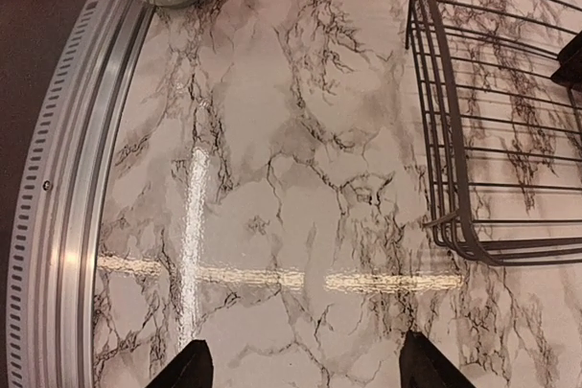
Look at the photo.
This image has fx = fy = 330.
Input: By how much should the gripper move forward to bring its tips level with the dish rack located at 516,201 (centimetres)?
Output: 16
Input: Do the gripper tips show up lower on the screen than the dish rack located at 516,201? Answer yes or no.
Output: yes
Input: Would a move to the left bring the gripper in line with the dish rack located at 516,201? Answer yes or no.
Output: no
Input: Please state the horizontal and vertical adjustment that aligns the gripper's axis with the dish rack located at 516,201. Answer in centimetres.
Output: 19 to the right and 3 down
